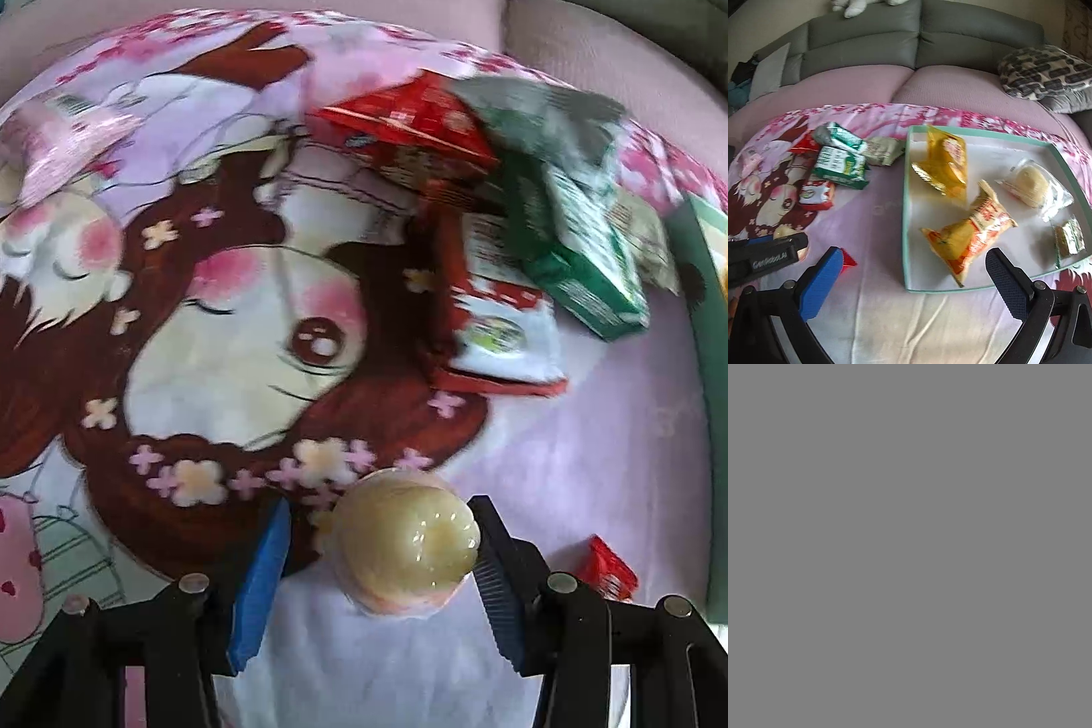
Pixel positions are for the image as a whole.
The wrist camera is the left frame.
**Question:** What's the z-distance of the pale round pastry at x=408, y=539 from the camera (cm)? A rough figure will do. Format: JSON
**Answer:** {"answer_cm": 9}

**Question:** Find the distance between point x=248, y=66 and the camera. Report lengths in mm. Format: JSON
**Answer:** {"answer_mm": 192}

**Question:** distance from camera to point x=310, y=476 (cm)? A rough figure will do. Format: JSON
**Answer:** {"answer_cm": 12}

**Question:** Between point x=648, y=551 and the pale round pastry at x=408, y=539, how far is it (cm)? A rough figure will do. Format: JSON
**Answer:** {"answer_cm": 11}

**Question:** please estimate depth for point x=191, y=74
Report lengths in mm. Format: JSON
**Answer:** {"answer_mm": 185}

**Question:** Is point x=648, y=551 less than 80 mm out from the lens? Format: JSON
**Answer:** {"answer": false}

